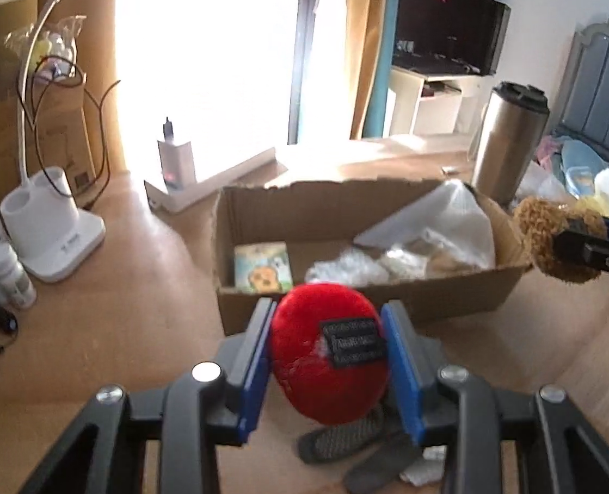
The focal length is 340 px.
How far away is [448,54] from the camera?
4.898 feet

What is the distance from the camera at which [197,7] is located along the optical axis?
34.80 inches

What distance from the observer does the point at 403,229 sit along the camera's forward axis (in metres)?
0.325

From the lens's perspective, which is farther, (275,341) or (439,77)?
(439,77)

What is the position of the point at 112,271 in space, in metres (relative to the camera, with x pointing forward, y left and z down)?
(0.295, 0.193, 0.027)

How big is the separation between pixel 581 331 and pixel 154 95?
1.286 m

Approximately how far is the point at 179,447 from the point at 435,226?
311mm

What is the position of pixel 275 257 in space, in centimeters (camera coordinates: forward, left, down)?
(28.2, 2.5, 0.9)

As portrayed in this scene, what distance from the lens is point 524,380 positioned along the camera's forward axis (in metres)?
0.225

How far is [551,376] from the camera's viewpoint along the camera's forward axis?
0.223 m

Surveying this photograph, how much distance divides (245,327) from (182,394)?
167mm

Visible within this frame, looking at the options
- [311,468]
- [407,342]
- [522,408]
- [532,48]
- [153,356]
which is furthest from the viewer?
[532,48]

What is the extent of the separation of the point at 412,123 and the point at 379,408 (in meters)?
1.282

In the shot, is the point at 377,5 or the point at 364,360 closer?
the point at 364,360

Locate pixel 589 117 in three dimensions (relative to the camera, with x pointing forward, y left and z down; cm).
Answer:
(137.7, -174.7, -78.1)

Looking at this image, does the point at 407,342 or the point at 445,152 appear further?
the point at 445,152

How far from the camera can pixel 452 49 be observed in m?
1.468

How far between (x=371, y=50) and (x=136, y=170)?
0.849 meters

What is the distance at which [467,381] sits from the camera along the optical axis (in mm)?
73

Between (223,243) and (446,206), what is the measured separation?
0.217 metres

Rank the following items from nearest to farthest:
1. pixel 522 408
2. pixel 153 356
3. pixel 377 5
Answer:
pixel 522 408
pixel 153 356
pixel 377 5

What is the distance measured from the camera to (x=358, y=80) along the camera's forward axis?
971mm

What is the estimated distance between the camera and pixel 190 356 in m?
0.241
